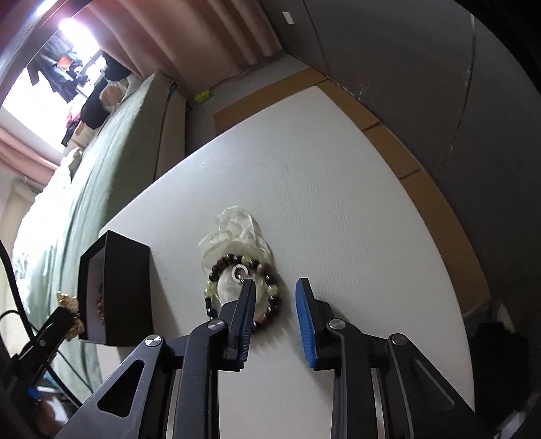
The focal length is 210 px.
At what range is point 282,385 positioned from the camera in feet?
0.363

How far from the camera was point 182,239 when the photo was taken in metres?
0.191

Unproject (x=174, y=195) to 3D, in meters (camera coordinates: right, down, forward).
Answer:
(-0.116, -0.043, 0.221)

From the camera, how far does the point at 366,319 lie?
10.6 centimetres

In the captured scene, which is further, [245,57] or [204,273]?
[245,57]

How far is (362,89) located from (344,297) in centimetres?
81.8

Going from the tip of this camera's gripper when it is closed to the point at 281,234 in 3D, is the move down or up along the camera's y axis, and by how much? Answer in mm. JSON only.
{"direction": "up", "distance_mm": 35}

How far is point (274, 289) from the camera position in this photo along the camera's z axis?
134 millimetres

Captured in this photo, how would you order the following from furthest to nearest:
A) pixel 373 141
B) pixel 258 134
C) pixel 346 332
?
pixel 373 141, pixel 258 134, pixel 346 332

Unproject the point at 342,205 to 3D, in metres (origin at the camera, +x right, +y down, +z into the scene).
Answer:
(0.047, -0.018, 0.137)

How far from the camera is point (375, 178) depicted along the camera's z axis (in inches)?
5.20

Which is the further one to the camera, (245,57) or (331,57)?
(245,57)

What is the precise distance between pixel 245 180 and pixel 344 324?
146mm

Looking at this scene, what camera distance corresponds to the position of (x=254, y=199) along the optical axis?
170 mm

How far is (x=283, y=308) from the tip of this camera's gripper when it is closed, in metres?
0.015

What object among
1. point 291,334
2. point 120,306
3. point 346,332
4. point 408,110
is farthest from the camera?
point 408,110

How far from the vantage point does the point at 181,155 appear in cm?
82.6

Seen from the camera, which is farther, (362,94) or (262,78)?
(262,78)

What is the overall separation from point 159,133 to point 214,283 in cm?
83.4

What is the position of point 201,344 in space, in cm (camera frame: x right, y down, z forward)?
(-2.6, 4.1, 6.4)

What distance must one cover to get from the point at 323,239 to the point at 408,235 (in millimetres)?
56

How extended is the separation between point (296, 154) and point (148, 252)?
190mm

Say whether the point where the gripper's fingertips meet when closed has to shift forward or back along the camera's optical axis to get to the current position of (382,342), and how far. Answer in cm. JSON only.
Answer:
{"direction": "back", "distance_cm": 6.5}

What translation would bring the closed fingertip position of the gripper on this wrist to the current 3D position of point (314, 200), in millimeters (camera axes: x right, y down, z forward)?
(28, -59, 18)

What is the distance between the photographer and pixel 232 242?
0.153 m

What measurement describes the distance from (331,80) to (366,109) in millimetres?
316

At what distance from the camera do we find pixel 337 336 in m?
0.070
